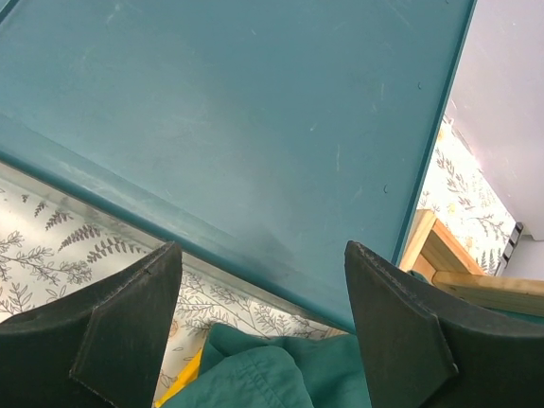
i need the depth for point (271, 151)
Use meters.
0.189
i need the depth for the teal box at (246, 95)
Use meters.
0.185
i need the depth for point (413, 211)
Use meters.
0.230
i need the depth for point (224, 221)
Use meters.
0.174
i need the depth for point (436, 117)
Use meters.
0.252
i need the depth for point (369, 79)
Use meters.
0.227
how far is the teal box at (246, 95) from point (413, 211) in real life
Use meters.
0.124
